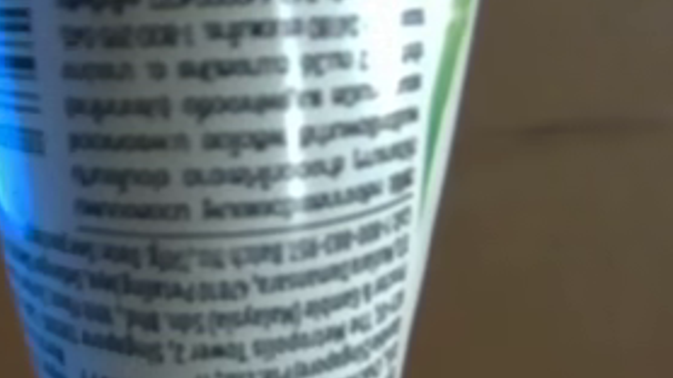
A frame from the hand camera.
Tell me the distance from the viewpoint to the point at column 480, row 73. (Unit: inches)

About 7.8 in

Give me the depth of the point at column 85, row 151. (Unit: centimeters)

About 4.9 cm

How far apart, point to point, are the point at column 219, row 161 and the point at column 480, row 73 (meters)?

About 0.157 m

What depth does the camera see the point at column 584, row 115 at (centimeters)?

About 20.4 cm

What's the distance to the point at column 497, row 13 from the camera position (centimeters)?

About 19.1 cm

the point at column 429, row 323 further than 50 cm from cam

No

